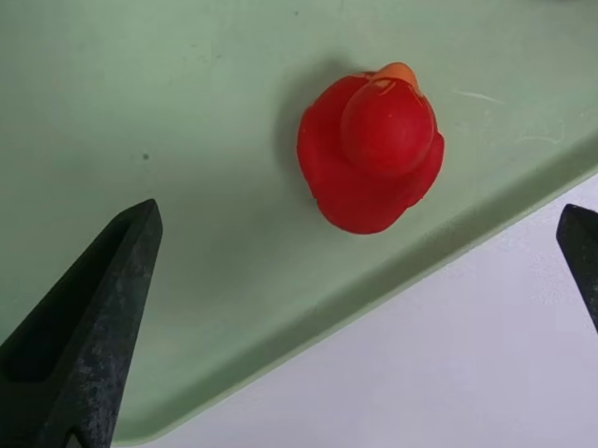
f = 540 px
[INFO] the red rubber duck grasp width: 43 mm
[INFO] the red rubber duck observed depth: 143 mm
